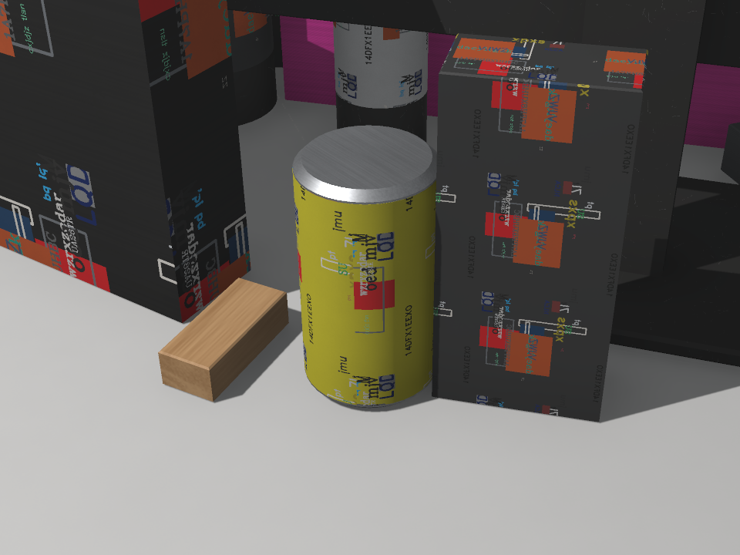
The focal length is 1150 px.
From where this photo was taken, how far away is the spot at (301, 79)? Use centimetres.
81.4 cm

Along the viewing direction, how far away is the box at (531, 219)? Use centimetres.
48.7 cm

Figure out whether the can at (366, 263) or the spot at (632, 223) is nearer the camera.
The can at (366, 263)

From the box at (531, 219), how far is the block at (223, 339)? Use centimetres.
16.9 cm

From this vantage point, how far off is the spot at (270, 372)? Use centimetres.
57.6 cm

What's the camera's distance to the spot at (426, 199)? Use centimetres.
49.5 cm

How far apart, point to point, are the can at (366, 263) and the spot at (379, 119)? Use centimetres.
24.9 cm

